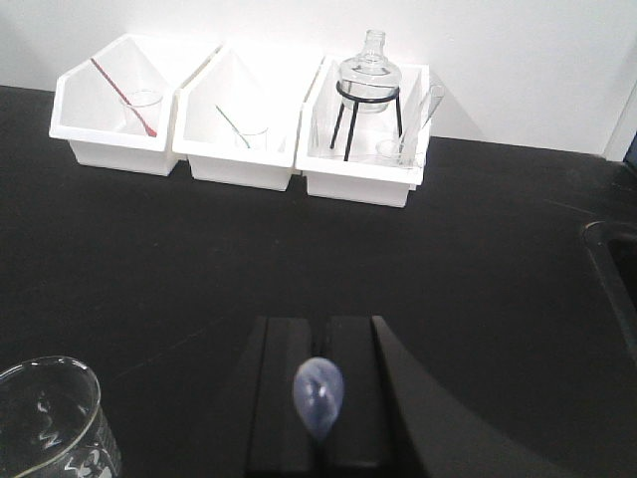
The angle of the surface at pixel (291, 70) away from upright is 5°.
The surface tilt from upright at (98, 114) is 11°.
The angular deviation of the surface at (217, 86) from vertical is 6°.
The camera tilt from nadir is 50°.
